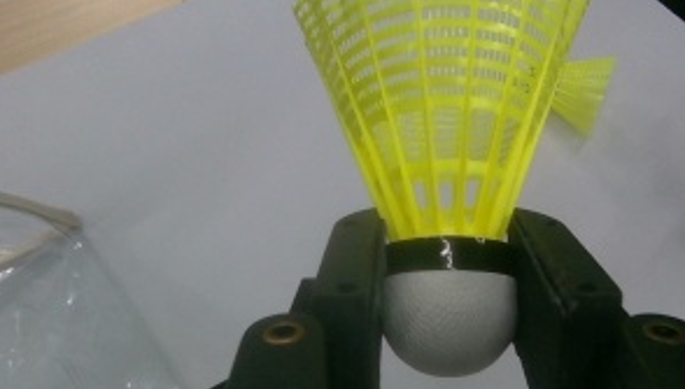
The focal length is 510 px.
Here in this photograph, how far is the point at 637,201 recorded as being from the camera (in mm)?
384

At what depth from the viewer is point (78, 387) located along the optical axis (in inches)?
11.15

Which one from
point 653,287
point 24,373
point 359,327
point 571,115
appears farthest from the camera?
point 571,115

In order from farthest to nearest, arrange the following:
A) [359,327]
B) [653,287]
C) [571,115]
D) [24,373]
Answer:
[571,115] → [653,287] → [24,373] → [359,327]

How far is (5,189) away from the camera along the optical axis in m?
0.33

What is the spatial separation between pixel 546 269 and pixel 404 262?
25 mm

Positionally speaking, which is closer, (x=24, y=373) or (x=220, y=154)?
(x=24, y=373)

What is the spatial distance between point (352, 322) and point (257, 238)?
0.27 metres

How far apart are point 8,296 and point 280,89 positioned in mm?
216

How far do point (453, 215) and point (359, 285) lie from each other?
26 millimetres

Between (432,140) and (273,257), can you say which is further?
(273,257)

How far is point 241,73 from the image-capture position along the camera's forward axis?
392mm

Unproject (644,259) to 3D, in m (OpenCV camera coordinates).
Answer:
(0.230, 0.049, 0.360)

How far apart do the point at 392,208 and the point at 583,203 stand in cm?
33.3

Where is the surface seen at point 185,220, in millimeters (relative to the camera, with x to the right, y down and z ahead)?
(-100, 17, 336)

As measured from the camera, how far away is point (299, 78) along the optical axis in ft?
1.30

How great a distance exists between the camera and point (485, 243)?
0.292 feet

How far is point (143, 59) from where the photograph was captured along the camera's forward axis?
38.6 centimetres

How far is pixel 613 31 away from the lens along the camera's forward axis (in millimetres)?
470

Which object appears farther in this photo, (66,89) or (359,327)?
(66,89)

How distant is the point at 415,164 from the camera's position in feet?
0.30

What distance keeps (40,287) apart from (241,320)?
113 millimetres

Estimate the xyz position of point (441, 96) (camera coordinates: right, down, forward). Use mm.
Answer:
(18, -17, 89)
